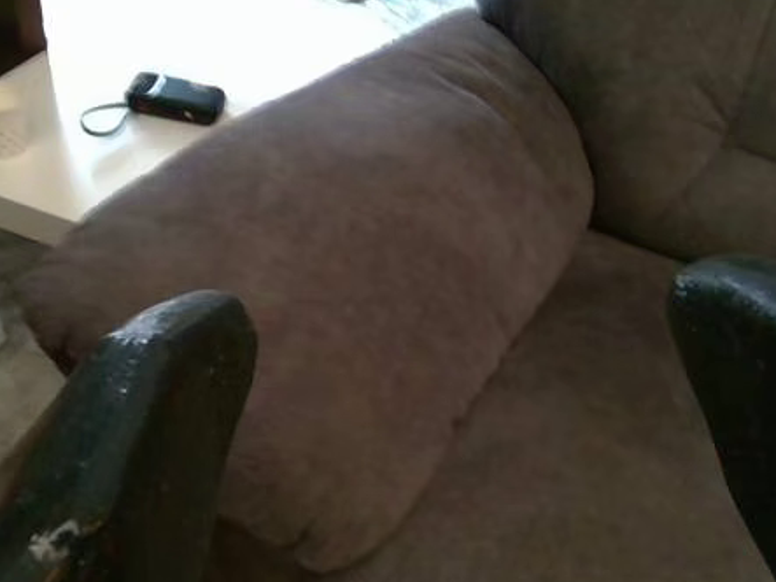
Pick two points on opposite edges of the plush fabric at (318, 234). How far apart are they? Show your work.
Real size ≈ 25.6 cm
Endpoints: (214, 136), (481, 387)
Size in pixels = √((481 - 214)² + (387 - 136)²) = 366 px
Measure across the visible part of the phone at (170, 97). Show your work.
Real size ≈ 12.1 cm
Endpoints: (129, 89), (223, 108)
Size in pixels = √((223 - 129)² + (108 - 89)²) = 96 px
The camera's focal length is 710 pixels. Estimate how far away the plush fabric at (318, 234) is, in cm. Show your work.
Depth = focal length · real size / size in pixels = 710 · 25.6 / 366 = 49.7 cm
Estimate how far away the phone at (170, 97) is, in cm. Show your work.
Depth = focal length · real size / size in pixels = 710 · 12.1 / 96 = 89.5 cm
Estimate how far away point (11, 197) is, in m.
0.76
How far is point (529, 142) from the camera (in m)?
0.65
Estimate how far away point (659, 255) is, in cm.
73.2
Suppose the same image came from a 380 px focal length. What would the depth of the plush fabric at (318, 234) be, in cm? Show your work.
Depth = focal length · real size / size in pixels = 380 · 25.6 / 366 = 26.6 cm
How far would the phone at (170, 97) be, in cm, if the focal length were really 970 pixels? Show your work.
Depth = focal length · real size / size in pixels = 970 · 12.1 / 96 = 122.3 cm
